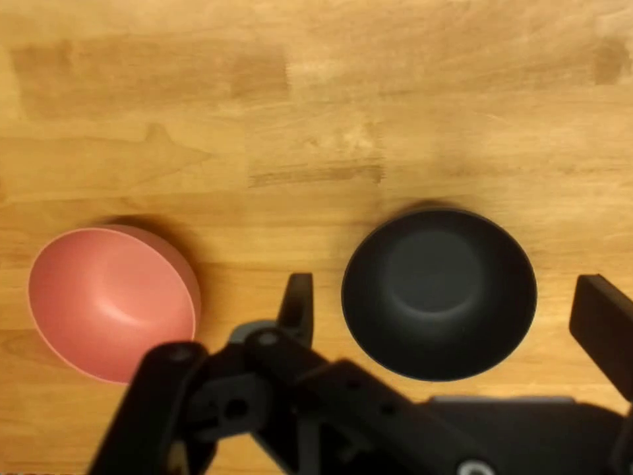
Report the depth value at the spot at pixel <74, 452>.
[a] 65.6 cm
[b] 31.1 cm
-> [a] 65.6 cm
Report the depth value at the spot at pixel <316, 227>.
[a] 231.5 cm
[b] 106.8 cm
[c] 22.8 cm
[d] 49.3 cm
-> [d] 49.3 cm
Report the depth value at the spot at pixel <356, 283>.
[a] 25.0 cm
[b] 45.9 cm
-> [b] 45.9 cm
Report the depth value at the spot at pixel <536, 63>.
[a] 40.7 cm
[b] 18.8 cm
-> [a] 40.7 cm
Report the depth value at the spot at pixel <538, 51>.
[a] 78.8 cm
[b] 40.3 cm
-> [b] 40.3 cm
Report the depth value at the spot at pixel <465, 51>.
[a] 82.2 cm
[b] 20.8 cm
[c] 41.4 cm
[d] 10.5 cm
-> [c] 41.4 cm
